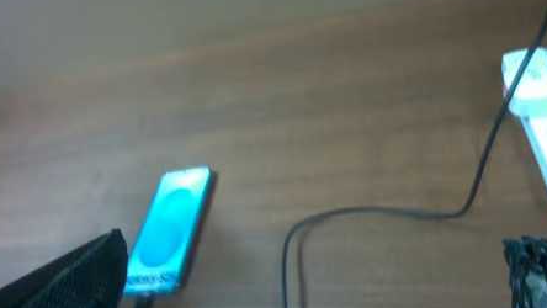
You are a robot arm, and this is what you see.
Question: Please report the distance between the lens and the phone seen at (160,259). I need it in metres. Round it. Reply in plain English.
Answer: From the viewpoint of this photo, the phone seen at (160,259) is 0.40 metres away.

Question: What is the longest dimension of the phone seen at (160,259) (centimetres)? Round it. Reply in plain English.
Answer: Judging from the image, the phone seen at (160,259) is about 14 centimetres long.

